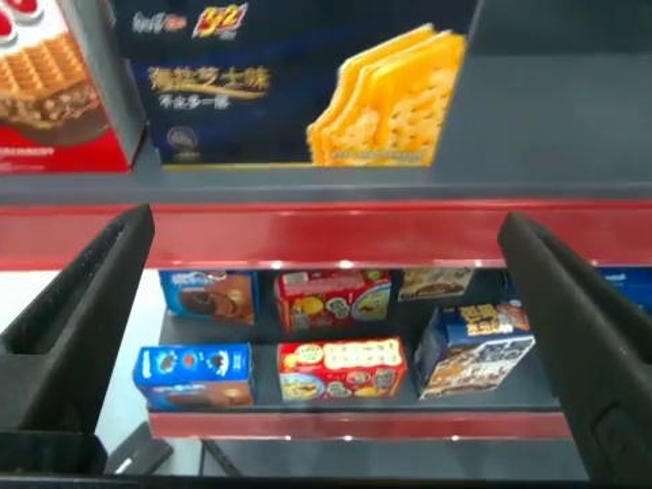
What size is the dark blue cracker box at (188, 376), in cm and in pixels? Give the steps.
Real size ≈ 13.9 cm
Opposite edges: (133, 378), (250, 375)
Size in pixels = √((250 - 133)² + (378 - 375)²) = 117 px
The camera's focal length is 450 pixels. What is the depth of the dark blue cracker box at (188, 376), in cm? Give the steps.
Depth = focal length · real size / size in pixels = 450 · 13.9 / 117 = 53.5 cm
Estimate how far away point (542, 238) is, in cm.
11.2
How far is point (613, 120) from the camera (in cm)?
29.4
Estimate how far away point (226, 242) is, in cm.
26.2
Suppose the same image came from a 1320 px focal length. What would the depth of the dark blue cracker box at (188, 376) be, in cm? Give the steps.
Depth = focal length · real size / size in pixels = 1320 · 13.9 / 117 = 156.8 cm
